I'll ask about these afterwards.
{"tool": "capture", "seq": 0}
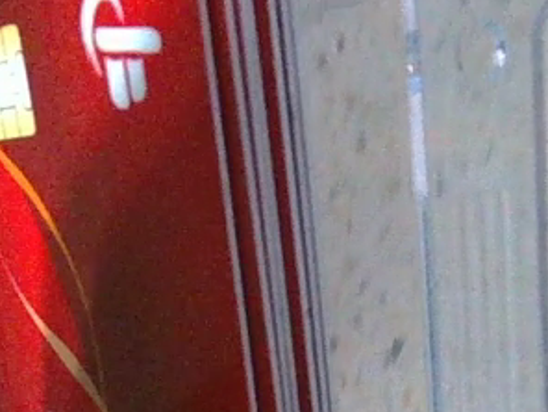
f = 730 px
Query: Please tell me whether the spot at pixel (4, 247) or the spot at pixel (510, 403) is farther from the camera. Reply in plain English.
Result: The spot at pixel (510, 403) sits farther back.
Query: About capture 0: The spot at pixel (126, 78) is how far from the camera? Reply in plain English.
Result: Close to 2.5 inches.
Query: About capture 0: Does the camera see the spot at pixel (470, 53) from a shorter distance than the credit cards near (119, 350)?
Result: no
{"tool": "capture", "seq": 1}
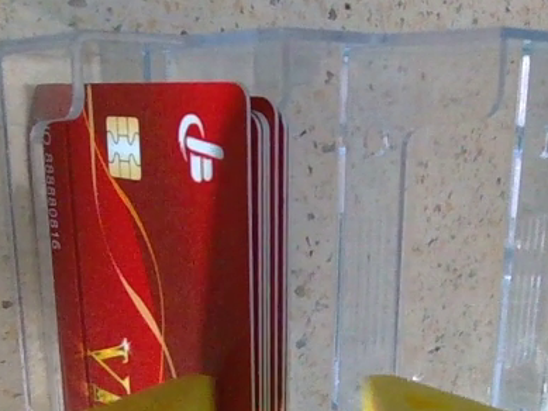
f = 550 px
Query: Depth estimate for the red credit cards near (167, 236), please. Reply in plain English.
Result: 3.6 inches from the camera.
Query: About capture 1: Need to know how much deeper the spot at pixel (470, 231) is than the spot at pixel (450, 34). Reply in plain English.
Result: About 1.3 inches.
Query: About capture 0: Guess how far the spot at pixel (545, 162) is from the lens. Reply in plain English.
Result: It's roughly 6.3 inches from the lens.
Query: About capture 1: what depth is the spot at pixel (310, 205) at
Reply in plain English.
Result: That's 6.5 inches.
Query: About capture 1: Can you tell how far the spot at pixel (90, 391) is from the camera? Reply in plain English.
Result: The depth is 4.5 inches.
